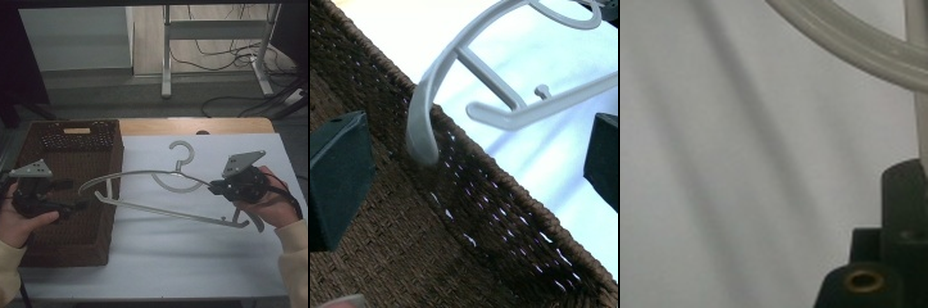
depth of pixel (639,10) relative to pixel (832,242), how much more
I need it in centimeters.
The gap is 6.5 cm.

Which is further off, pixel (876,279) or pixel (825,214)?
Pixel (825,214) is deeper.

From this vantage point, how far off is pixel (834,21)? I need it in centimeters.
Estimated at 9.7 cm.

If I'm looking through this camera, how far away is pixel (726,150)? I need it in centimeters.
Looks like 25.1 cm.

